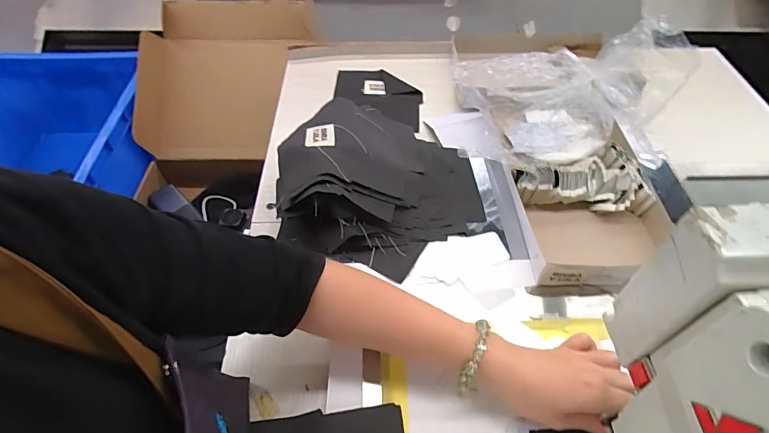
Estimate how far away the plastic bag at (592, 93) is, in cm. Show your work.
Endpoints: (459, 101), (698, 53)
Real size: about 34.1 cm
Size in pixels = sqrt((698 - 459)^2 + (101 - 53)^2) = 244 px
Focal length: about 430 px
Depth = focal length * real size / size in pixels = 430 * 34.1 / 244 = 60.1 cm
